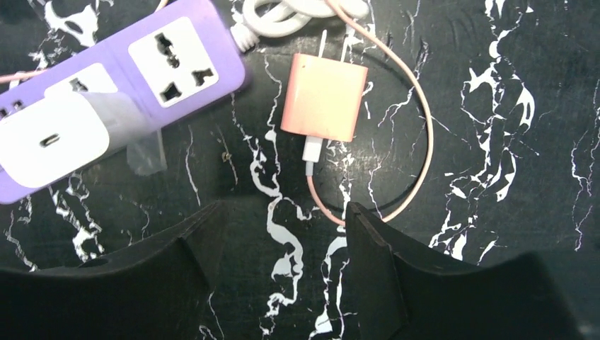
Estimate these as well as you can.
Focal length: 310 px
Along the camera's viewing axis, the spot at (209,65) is 15.4 cm out.
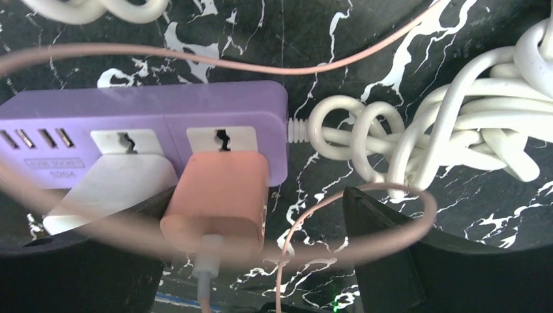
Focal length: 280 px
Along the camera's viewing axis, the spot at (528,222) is 21.7 cm out.
